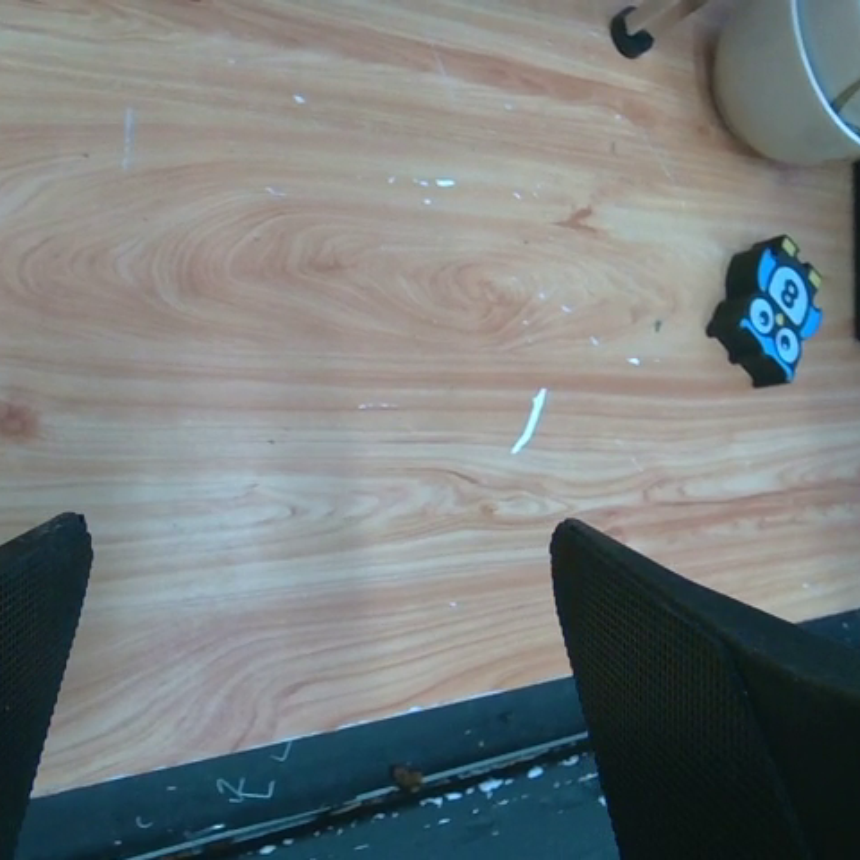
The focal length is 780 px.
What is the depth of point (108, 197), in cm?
25.8
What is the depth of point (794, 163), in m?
0.399
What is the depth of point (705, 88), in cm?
40.3
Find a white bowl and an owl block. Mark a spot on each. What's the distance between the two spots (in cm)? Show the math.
White bowl: pixel (783, 120), depth ≈ 36.9 cm
Owl block: pixel (767, 318), depth ≈ 38.1 cm
Difference across the image ≈ 9.3 cm
Depth difference = 38.1 - 36.9 = 1.2 cm
Distance = sqrt(difference across the image^2 + depth difference^2) = sqrt(9.3^2 + 1.2^2) = 9.4 cm
